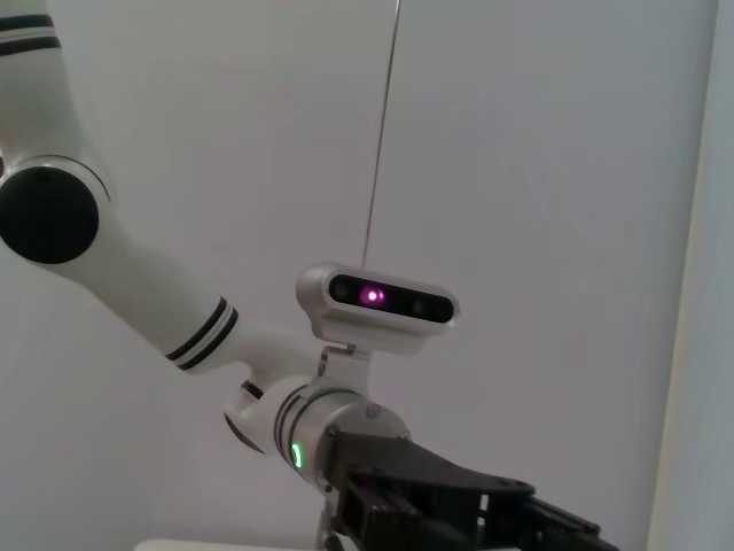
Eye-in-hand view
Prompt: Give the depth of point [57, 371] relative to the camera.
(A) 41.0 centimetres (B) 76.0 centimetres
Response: (B)

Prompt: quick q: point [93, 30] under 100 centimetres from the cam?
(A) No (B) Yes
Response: (B)

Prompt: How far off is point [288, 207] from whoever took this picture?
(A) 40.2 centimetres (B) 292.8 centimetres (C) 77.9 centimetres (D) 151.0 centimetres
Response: (C)

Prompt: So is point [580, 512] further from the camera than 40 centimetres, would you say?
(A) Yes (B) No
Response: (A)

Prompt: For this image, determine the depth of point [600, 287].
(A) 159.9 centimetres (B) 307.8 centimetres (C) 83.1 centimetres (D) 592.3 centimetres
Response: (C)

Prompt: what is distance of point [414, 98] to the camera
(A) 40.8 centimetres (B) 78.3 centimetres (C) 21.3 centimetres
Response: (B)

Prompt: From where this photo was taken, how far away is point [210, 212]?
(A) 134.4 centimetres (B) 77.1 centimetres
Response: (B)

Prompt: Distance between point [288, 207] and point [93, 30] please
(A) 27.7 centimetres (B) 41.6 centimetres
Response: (A)

